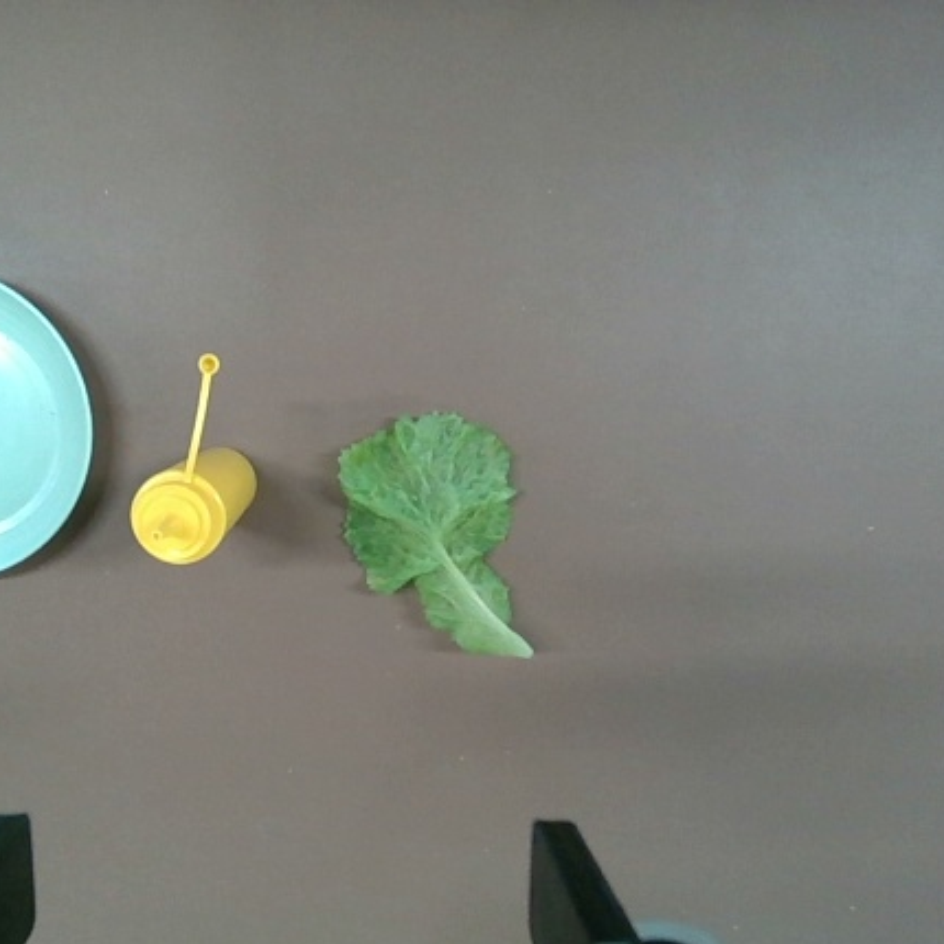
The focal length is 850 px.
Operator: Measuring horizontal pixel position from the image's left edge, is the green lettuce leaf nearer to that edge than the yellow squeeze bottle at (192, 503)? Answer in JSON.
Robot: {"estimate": "no"}
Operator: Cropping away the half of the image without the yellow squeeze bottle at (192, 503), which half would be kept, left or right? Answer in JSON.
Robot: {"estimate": "left"}
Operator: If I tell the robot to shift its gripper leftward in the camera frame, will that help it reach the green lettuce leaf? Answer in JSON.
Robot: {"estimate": "no"}
